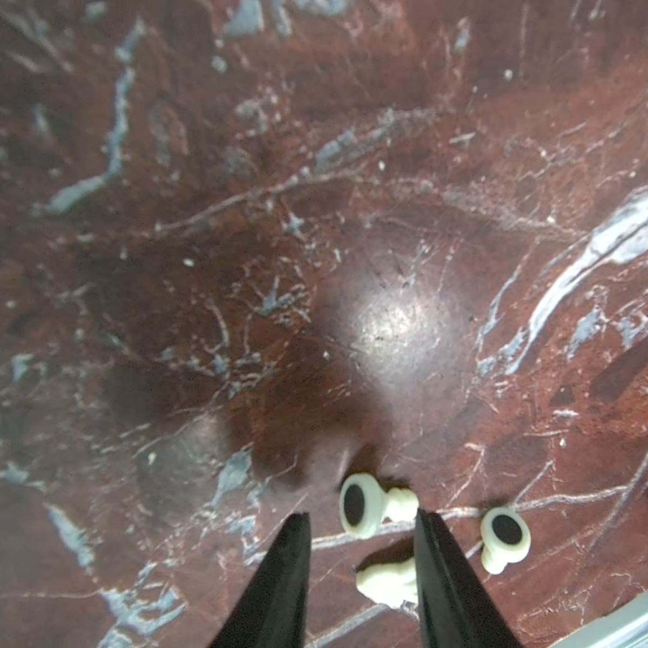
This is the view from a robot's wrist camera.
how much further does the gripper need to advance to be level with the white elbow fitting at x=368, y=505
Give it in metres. 0.005m.
